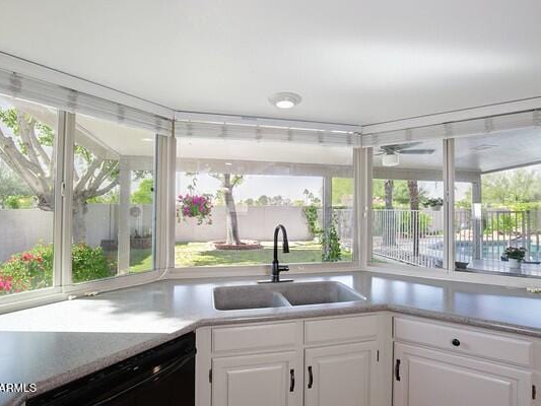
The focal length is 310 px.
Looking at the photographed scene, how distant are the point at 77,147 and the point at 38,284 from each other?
79 centimetres

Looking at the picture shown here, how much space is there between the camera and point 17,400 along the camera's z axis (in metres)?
0.85

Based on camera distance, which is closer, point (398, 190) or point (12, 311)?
point (12, 311)

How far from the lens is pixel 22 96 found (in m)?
1.51

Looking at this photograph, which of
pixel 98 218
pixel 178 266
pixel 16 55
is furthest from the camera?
pixel 178 266

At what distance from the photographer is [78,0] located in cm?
107

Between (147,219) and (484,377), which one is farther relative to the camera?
(147,219)

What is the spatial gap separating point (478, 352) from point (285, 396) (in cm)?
97

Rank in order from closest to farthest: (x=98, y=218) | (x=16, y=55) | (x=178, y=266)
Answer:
(x=16, y=55), (x=98, y=218), (x=178, y=266)

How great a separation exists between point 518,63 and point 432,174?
101 centimetres

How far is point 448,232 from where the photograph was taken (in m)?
2.32

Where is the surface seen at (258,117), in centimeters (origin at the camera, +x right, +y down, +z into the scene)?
(-9, -64, 230)

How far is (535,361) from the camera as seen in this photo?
1.39 meters

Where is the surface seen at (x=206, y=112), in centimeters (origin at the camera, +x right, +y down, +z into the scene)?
(-46, -65, 221)

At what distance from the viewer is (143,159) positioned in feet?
7.07

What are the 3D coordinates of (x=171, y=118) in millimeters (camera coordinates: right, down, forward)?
(-705, -600, 2174)

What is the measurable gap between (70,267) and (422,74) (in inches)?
86.3

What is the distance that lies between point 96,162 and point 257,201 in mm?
1155

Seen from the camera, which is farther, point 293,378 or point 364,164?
point 364,164

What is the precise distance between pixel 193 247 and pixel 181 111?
1006 millimetres

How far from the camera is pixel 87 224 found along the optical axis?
1.84 m

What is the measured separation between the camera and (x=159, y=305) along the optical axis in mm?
1638

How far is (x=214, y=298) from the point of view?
1917 millimetres
